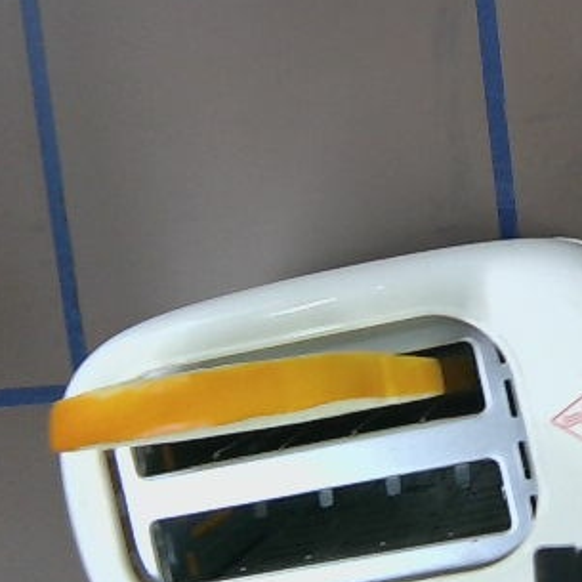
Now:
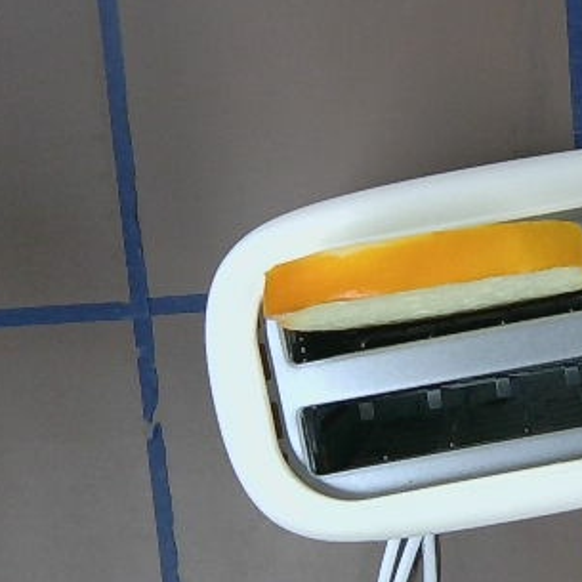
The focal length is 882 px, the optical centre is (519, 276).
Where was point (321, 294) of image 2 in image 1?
[86, 436]
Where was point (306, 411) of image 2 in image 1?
[160, 523]
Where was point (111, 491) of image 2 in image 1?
[64, 568]
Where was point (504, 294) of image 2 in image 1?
[328, 413]
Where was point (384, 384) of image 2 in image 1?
[230, 498]
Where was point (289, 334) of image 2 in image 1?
[138, 447]
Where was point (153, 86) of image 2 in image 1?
[88, 176]
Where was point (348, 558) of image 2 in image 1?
out of view
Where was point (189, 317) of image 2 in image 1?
hidden
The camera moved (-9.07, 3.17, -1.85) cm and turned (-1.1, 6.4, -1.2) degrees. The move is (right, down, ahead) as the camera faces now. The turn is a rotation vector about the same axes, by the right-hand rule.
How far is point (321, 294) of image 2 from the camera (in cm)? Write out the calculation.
In image 1: (86, 436)
Lens distortion: small
With the camera's turn undone = (86, 436) rotated by (1.1, -6.4, 1.2) degrees = (-46, 418)
Parallax in x = -46 - 321 = -367 px
Pixels from centre = -46 - 519 = -565 px
Depth = (focal length × move right - pixels from centre × move ahead) / parallax = (882 × (-9.07) - (-565) × (-1.85)) / (-367) = (-7999.74 - 1045.25) / (-367) = -9044.99 / (-367) = 24.6 cm
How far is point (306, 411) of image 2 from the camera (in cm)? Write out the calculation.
In image 1: (160, 523)
Lens distortion: small
With the camera's turn undone = (160, 523) rotated by (1.1, -6.4, 1.2) degrees = (36, 509)
Parallax in x = 36 - 306 = -270 px
Pixels from centre = 36 - 519 = -483 px
Depth = (focal length × move right - pixels from centre × move ahead) / parallax = (882 × (-9.07) - (-483) × (-1.85)) / (-270) = (-7999.74 - 893.55) / (-270) = -8893.29 / (-270) = 32.9 cm
